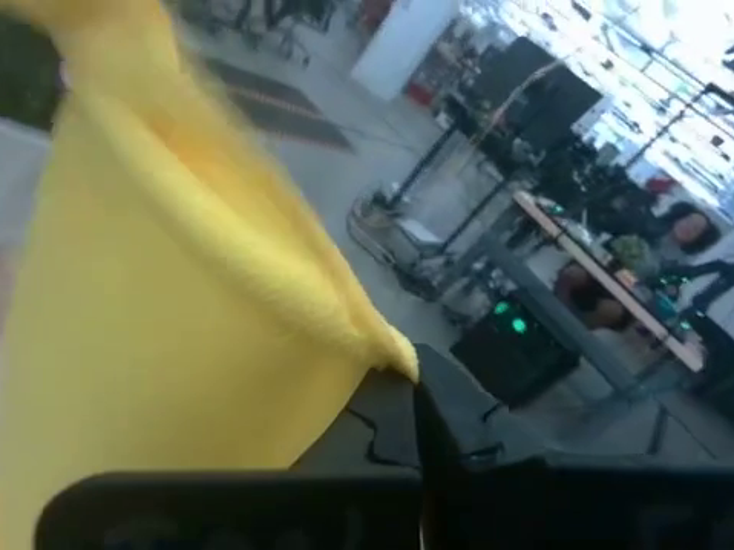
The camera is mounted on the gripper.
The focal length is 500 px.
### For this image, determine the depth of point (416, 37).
Roughly 4.43 m

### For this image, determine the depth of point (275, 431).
Roughly 0.12 m

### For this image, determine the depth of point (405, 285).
Roughly 3.05 m

